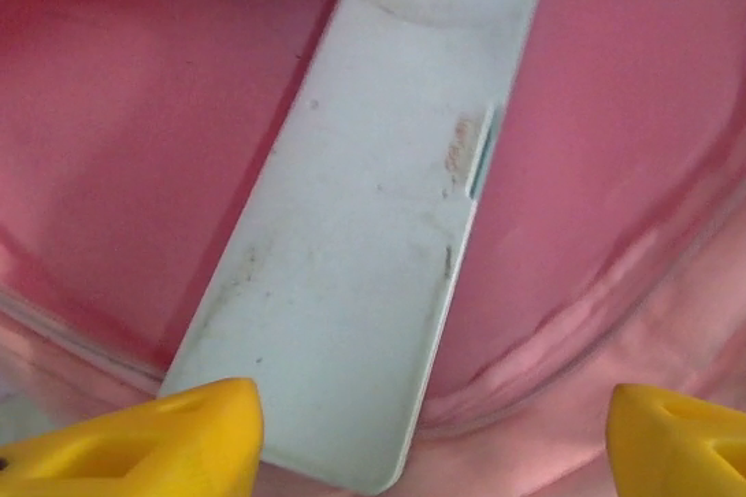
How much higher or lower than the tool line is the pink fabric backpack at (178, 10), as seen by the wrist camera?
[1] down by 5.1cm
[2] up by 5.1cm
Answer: 2
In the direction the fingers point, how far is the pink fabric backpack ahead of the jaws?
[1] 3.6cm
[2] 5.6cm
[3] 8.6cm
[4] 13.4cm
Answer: 4
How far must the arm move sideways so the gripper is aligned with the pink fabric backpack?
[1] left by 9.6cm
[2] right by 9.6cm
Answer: 1
